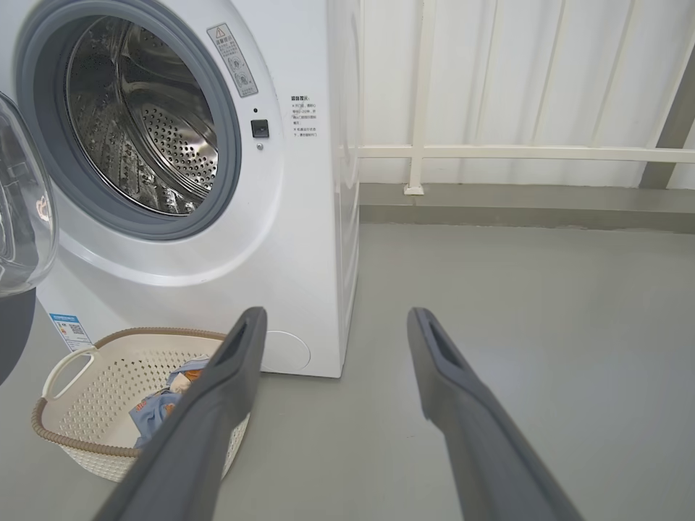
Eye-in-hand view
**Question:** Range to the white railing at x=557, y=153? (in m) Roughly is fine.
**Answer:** 1.19 m

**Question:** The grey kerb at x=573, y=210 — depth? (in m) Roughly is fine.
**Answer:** 1.19 m

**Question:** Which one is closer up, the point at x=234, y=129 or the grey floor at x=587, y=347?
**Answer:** the point at x=234, y=129

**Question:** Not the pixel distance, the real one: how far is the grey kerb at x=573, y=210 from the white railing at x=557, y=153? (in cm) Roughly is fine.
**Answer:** 19 cm

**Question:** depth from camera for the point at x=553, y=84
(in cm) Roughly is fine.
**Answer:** 113 cm

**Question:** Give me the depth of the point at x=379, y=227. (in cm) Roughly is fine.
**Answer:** 124 cm

